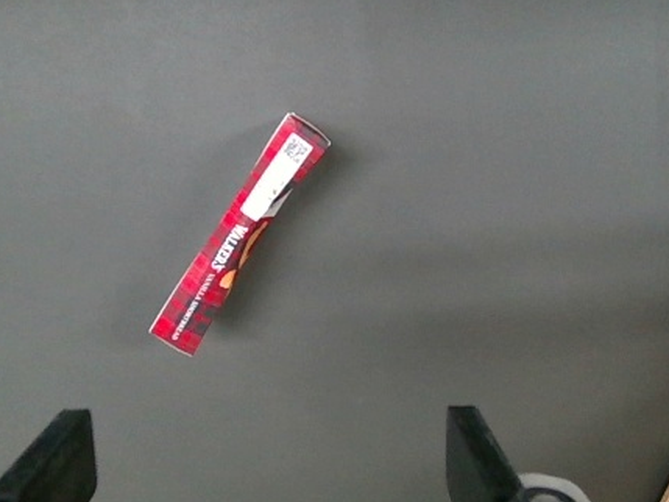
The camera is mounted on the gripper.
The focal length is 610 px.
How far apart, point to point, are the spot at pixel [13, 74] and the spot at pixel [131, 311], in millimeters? approximately 242 millimeters
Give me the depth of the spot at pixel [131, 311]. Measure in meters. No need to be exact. approximately 0.58 meters
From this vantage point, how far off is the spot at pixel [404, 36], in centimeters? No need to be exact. approximately 53 centimeters
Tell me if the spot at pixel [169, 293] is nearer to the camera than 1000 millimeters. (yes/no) yes
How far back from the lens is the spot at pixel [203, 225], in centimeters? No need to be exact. approximately 56 centimeters
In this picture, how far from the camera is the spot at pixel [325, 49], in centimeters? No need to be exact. approximately 53 centimeters
